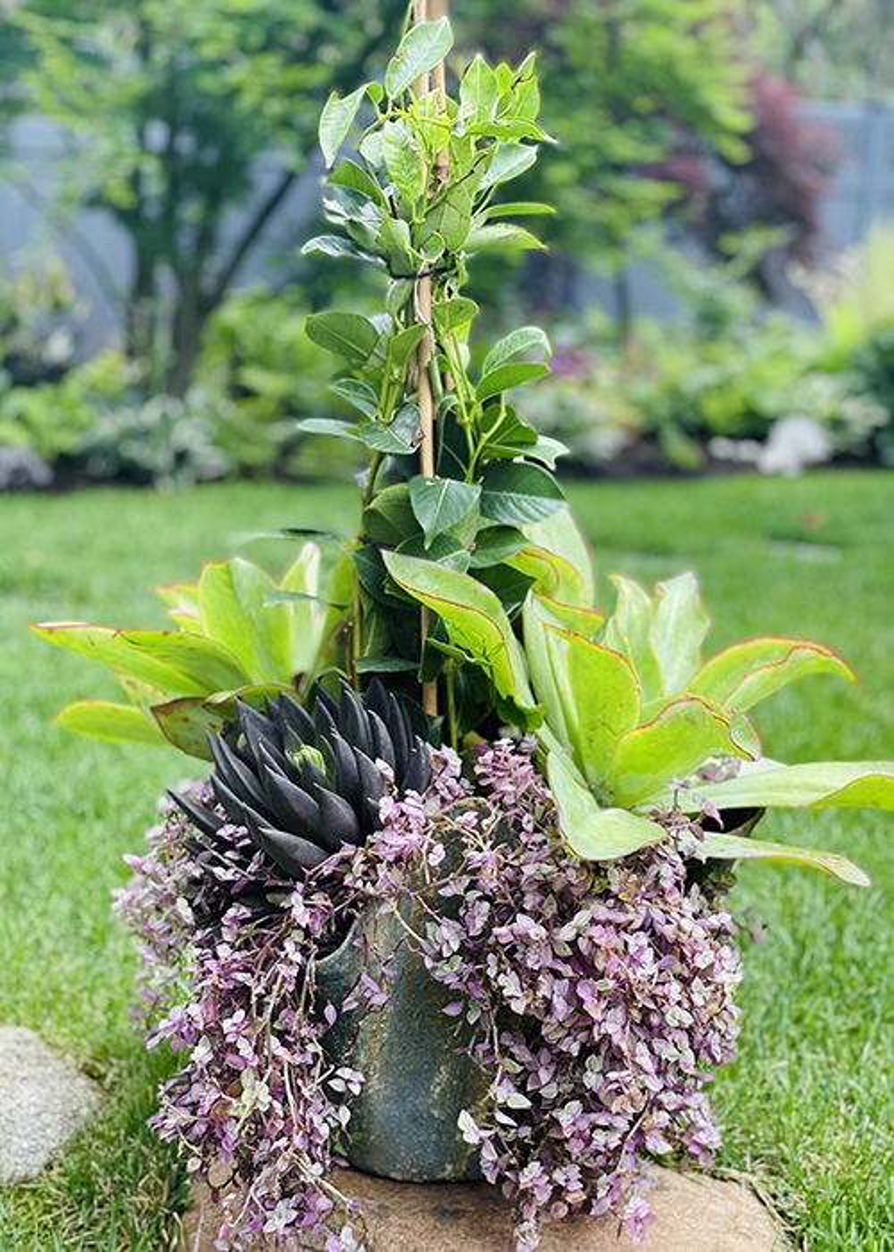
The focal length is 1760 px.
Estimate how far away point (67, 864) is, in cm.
161.1
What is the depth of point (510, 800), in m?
1.047
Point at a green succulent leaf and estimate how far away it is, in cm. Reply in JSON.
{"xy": [154, 655], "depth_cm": 119.9}
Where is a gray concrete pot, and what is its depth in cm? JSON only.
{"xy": [403, 1052], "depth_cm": 106.0}
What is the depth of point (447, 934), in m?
1.015
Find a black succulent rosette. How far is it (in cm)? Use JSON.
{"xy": [310, 775], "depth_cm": 103.7}
